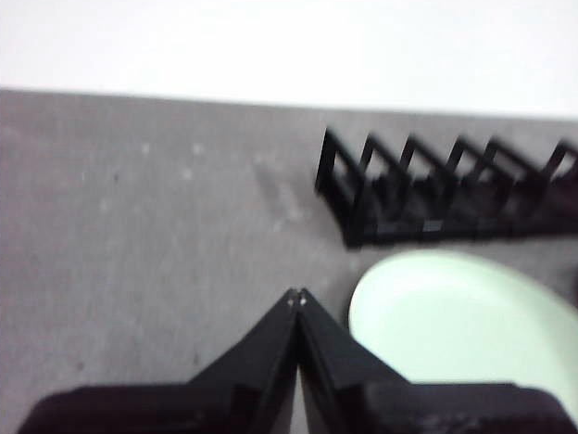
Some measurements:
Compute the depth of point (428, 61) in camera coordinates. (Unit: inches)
31.1 inches
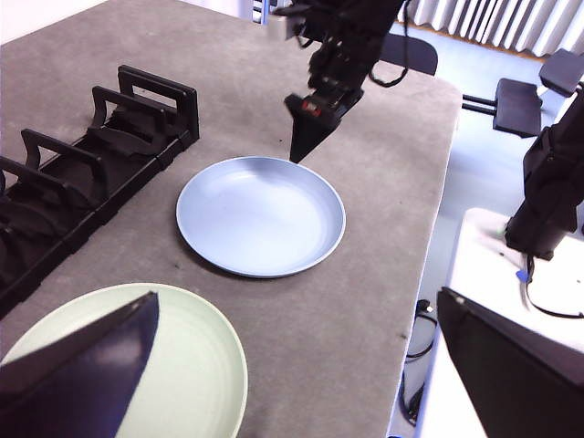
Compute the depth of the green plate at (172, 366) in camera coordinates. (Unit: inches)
14.7 inches
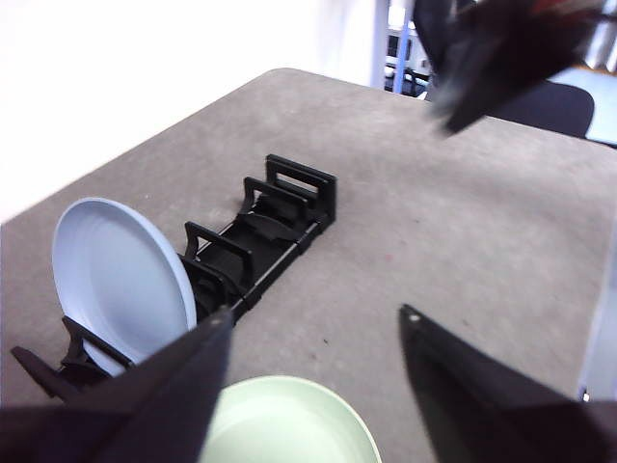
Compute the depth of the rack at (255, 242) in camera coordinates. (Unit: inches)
23.9 inches
